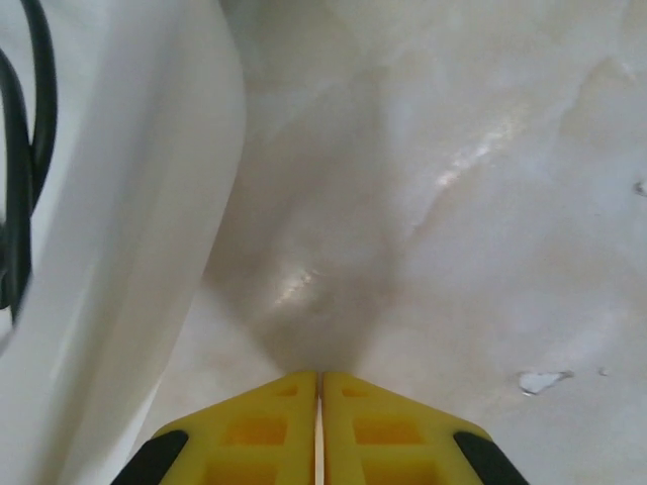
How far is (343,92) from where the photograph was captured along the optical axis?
9.1 cm

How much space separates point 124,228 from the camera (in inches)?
3.60

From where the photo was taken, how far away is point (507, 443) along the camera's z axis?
92 millimetres

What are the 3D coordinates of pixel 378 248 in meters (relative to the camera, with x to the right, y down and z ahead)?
(0.014, 0.001, 0.093)

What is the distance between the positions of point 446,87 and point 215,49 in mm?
54

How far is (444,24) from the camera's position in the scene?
89 millimetres

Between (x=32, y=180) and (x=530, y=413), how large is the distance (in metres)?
0.128

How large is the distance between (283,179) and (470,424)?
0.207 ft

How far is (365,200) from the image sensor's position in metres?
0.092

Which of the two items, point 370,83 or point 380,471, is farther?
point 370,83

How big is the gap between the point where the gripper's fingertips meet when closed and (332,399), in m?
0.018

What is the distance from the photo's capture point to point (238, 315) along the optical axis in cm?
9.6

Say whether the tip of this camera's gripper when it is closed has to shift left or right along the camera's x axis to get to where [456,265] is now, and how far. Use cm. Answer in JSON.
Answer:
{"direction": "right", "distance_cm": 3.1}

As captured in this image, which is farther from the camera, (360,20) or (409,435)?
(360,20)

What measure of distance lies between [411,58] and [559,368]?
0.079 metres

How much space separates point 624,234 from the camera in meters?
0.088

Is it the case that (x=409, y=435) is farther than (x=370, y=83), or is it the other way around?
(x=370, y=83)

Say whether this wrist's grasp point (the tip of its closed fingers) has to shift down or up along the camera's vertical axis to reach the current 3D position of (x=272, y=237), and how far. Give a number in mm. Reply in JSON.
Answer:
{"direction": "up", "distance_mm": 36}

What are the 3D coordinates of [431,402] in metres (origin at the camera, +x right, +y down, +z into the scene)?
(0.027, 0.037, 0.093)

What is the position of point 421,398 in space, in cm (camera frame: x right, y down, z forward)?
(2.5, 3.6, 9.4)

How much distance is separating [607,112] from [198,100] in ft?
0.300

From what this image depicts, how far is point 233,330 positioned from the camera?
3.79 inches

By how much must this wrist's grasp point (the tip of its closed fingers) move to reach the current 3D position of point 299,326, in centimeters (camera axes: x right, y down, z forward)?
(-0.5, -1.5, 0.1)

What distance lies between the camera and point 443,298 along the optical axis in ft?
0.302
